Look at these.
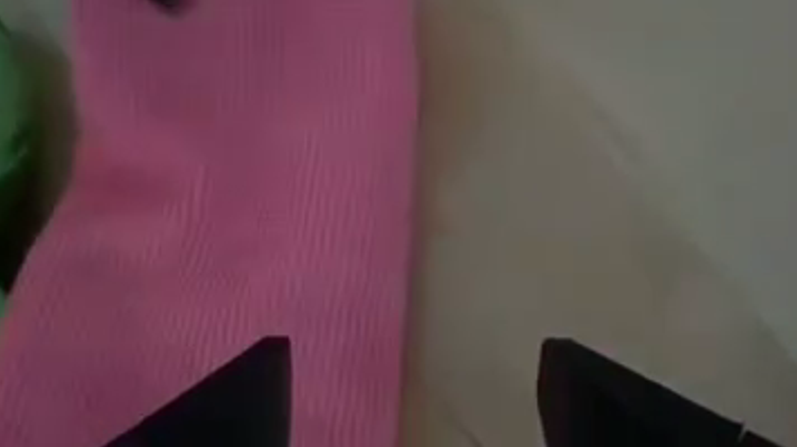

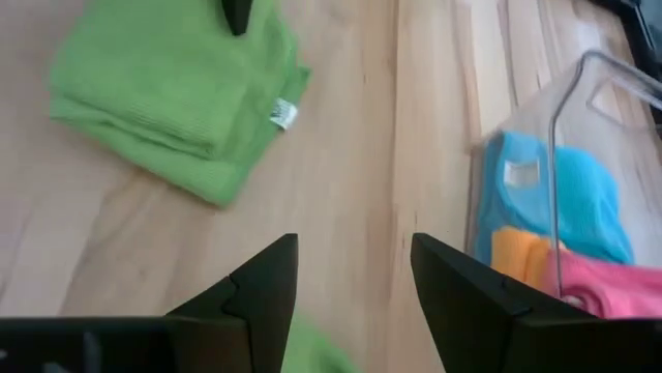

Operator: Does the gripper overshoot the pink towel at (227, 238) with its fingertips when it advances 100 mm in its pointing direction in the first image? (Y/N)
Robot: Y.
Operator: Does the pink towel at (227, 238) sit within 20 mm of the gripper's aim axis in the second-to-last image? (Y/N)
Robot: N.
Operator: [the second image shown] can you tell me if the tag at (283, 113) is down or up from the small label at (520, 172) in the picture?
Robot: Up.
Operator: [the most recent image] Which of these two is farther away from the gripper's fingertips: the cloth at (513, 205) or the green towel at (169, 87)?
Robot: The cloth.
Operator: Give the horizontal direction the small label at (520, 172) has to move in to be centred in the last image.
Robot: Left.
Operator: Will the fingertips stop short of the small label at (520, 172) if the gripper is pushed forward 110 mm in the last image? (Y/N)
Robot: Y.
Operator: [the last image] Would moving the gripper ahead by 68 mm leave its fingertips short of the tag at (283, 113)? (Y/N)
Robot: Y.
